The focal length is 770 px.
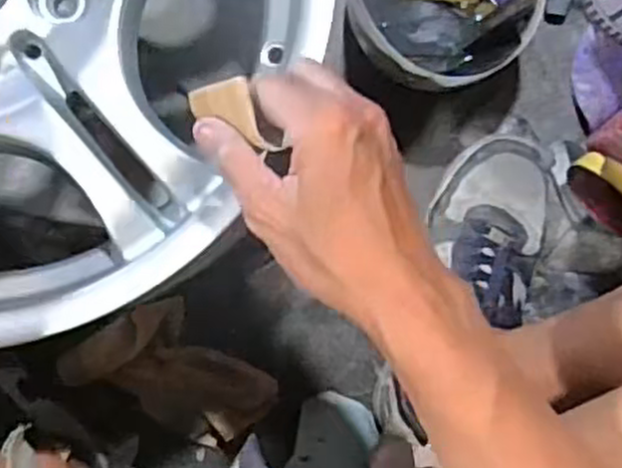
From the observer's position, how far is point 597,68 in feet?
2.171

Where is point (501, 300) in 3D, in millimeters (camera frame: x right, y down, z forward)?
(145, 51, 590)

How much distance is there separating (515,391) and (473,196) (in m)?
0.316

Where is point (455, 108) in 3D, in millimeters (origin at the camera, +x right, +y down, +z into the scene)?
(124, -109, 664)

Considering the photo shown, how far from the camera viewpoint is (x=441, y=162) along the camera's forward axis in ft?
2.191

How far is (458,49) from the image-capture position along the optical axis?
0.632 metres

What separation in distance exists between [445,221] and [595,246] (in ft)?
0.545

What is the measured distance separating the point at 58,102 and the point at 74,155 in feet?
0.120

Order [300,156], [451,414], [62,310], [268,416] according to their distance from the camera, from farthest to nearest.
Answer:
[268,416], [62,310], [300,156], [451,414]

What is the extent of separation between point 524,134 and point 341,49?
172 mm

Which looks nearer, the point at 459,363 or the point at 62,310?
the point at 459,363

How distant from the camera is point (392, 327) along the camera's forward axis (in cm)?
32.6

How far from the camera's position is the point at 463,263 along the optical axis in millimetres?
596

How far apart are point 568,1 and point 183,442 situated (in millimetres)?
497

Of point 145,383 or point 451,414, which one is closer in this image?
point 451,414

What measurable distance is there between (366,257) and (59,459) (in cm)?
34.5

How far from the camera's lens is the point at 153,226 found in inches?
18.68

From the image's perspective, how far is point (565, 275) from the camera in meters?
0.674

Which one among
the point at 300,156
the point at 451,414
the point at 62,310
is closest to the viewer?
the point at 451,414

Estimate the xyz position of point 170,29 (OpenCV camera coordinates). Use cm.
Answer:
(-12.0, -17.6, 66.2)

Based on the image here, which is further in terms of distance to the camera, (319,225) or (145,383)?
(145,383)

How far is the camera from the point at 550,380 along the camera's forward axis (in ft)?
1.573

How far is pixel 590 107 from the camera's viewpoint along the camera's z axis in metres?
0.658
